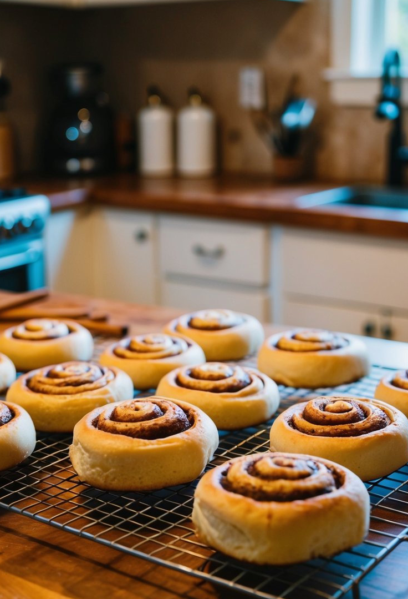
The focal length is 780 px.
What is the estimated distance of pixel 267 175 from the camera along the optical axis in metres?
3.26

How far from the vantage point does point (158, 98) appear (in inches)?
133

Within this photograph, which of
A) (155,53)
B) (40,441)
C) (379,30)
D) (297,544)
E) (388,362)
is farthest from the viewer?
(155,53)

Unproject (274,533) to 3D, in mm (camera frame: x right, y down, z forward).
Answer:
(66, 219, 736)

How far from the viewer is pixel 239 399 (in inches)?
42.7

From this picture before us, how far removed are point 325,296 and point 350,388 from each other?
1.29 meters

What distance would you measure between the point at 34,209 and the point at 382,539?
6.75ft

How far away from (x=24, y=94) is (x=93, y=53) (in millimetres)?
453

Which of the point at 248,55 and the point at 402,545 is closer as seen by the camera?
the point at 402,545

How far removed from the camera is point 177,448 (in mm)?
909

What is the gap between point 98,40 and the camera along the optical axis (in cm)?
370

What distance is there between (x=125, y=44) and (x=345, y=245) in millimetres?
1766

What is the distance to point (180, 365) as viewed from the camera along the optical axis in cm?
125

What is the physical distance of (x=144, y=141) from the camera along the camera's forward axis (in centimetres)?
339

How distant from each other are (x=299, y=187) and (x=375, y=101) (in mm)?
438

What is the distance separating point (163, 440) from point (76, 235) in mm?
2101

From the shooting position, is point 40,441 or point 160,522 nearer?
point 160,522

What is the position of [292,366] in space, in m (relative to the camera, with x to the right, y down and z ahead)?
(0.14, 0.10, 1.23)

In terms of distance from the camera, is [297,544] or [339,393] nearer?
[297,544]

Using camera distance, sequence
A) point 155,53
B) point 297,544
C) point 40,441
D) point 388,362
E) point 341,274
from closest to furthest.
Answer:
point 297,544, point 40,441, point 388,362, point 341,274, point 155,53

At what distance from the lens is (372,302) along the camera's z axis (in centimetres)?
238

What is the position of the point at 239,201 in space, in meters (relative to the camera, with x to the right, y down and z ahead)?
(0.12, -0.33, 2.62)

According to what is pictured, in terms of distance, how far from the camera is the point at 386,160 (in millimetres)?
2994
